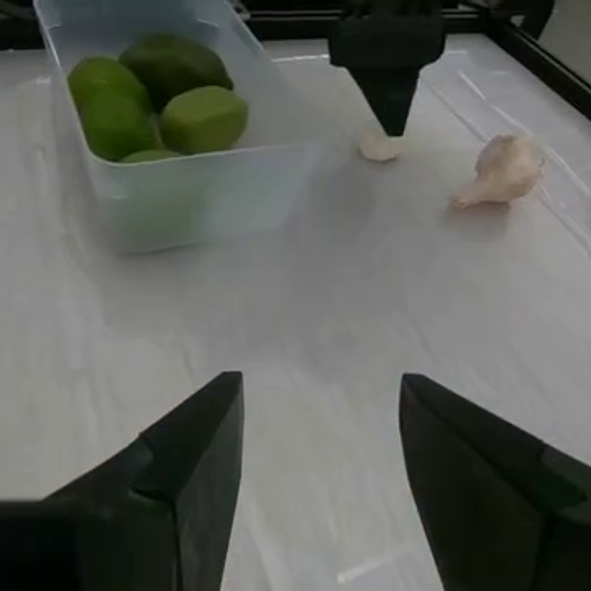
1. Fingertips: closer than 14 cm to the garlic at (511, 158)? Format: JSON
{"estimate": false}
